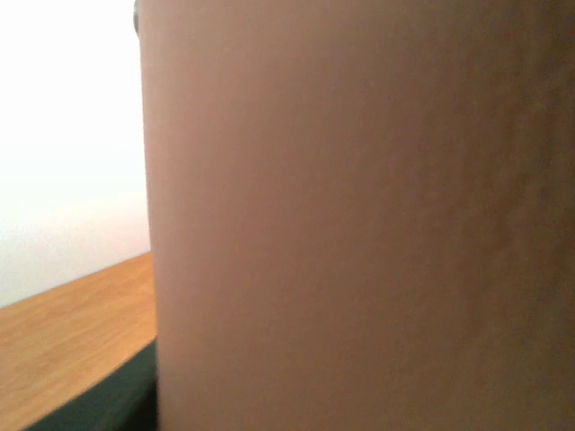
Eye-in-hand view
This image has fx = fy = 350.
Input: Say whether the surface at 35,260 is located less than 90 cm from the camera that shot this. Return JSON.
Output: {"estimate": true}
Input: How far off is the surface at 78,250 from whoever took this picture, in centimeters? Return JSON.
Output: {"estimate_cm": 72.2}
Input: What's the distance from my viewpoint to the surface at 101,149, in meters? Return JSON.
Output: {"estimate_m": 0.696}
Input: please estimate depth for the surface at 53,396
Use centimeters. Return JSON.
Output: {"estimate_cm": 47.9}
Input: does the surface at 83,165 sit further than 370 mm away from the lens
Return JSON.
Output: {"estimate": true}
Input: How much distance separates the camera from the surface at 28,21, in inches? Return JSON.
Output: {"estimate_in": 20.3}
